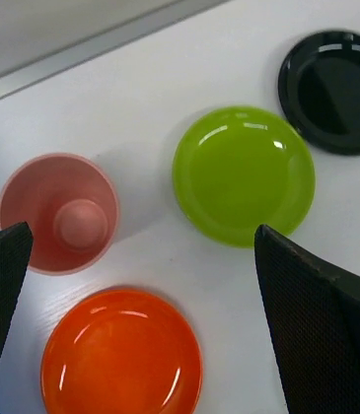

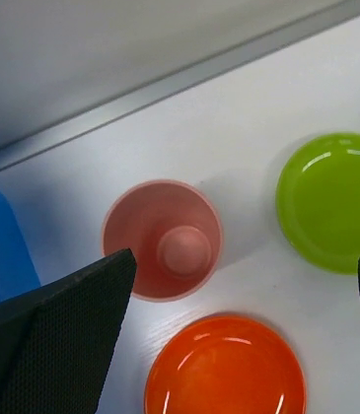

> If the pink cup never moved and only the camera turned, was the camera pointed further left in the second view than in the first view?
yes
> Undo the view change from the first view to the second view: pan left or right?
right
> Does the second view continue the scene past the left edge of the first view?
yes
